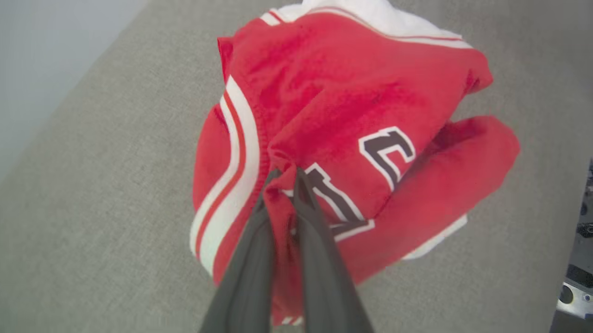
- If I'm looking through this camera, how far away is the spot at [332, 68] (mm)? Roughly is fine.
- About 128 millimetres
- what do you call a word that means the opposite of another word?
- a word with the opposite meaning is called an antonym.
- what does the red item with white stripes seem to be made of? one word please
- fabric
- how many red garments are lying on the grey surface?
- just one
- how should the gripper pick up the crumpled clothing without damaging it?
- pinch a raised fold gently and lift slowly so the cloth doesn't snag or stretch.
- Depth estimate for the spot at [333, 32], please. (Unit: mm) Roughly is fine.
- About 138 millimetres
